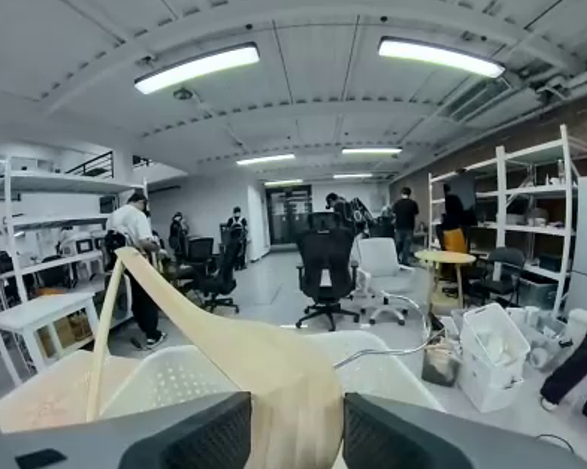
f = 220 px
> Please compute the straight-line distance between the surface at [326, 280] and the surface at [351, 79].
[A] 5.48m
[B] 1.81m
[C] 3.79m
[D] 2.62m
D
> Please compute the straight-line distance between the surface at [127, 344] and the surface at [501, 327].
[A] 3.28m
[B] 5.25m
A
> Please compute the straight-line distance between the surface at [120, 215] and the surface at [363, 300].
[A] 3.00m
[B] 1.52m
A
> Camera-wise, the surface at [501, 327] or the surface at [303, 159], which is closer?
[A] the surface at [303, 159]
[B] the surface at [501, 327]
B
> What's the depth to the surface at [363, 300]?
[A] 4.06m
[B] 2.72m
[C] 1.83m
B
